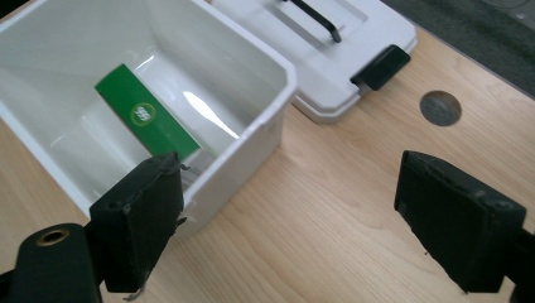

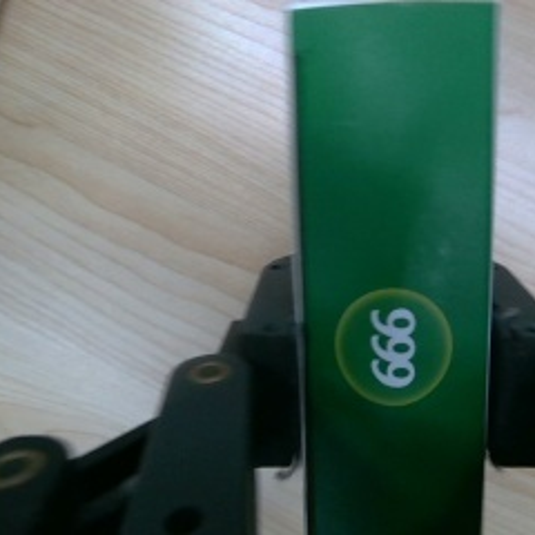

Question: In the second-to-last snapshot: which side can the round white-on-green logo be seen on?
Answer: Left

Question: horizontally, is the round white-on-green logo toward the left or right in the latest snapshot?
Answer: Right

